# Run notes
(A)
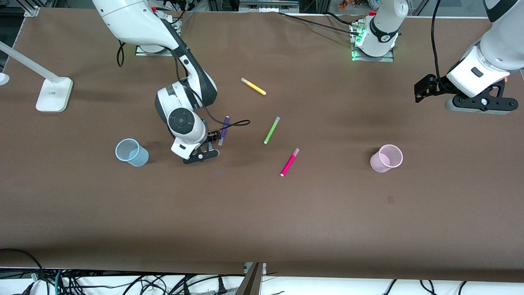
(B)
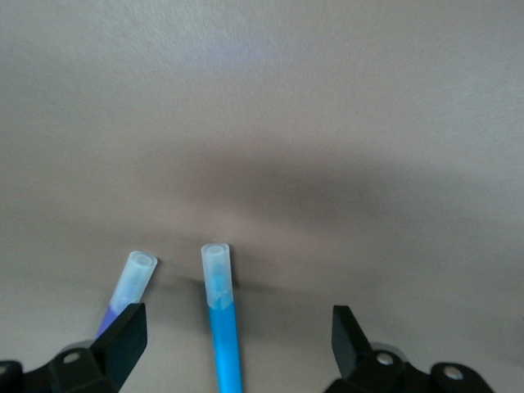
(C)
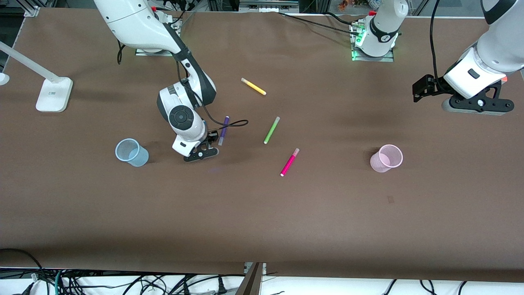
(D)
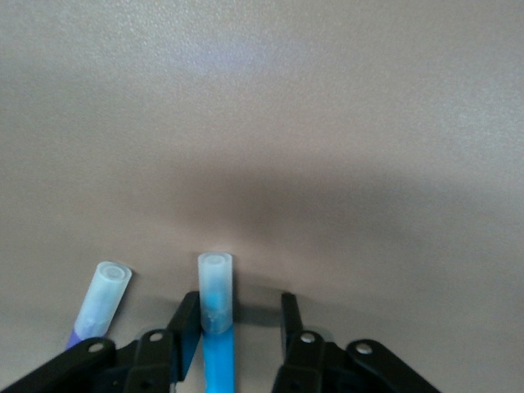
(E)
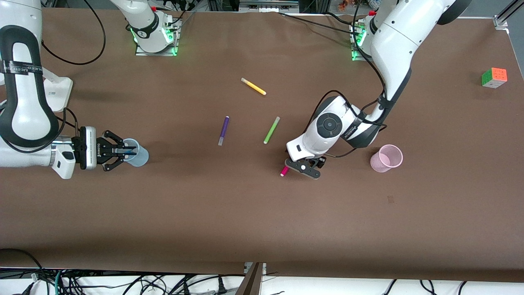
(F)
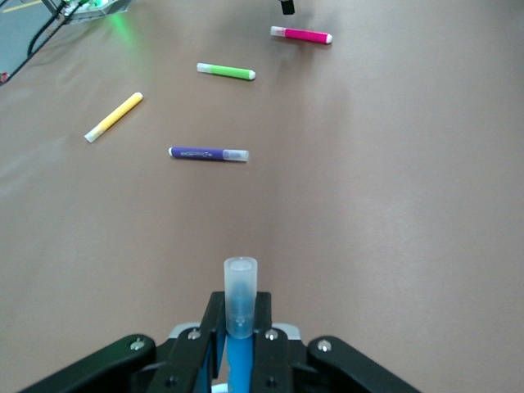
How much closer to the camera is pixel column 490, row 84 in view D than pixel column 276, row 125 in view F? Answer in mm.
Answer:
348mm.
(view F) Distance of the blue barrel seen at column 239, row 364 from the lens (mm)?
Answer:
146mm.
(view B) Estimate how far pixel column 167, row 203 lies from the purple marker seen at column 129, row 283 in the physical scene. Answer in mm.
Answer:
50mm.
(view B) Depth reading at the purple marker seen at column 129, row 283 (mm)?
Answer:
175mm.
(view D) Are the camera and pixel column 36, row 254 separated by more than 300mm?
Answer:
No.
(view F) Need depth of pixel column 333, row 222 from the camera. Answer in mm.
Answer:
366mm.
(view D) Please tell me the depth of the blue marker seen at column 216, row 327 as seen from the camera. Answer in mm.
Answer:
142mm.
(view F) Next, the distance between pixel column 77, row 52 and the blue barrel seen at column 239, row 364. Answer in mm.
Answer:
943mm.
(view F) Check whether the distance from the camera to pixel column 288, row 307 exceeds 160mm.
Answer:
Yes.
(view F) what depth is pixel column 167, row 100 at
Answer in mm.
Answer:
589mm.
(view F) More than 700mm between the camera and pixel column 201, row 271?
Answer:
No.
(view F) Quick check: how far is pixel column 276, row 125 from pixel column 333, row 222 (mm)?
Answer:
189mm.
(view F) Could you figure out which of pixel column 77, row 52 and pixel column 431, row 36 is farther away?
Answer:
Pixel column 77, row 52.
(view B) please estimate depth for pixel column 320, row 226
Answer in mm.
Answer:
177mm.
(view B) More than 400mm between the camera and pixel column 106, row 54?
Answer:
No.
